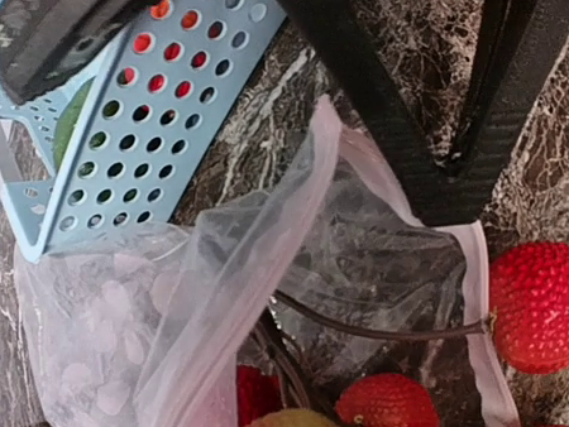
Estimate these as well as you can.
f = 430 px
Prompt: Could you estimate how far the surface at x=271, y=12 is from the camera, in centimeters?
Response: About 18.2 cm.

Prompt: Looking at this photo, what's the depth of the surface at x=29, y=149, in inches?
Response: About 14.5 in.

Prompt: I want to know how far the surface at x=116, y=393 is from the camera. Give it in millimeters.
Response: About 276 mm.

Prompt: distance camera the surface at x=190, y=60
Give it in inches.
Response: About 6.7 in.

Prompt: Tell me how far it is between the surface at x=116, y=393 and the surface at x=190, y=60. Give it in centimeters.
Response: About 23.4 cm.

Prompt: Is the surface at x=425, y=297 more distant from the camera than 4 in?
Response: Yep.

